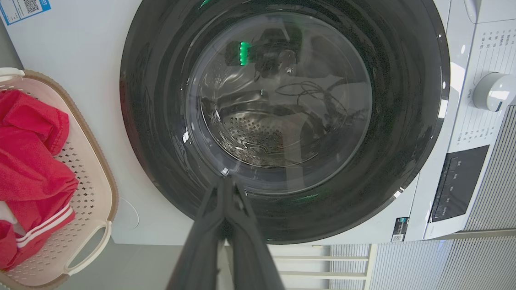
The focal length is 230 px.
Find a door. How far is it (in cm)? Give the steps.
Pixel: (396, 175)
Endpoints: (122, 113), (445, 113)
Apparent size = 445 - 122 = 323 px
Real size ~ 44.2 cm
Depth = focal length * real size / apparent size = 230 * 44.2 / 323 = 31.5 cm
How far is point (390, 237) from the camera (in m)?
0.42
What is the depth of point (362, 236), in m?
0.42
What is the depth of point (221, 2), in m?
0.26
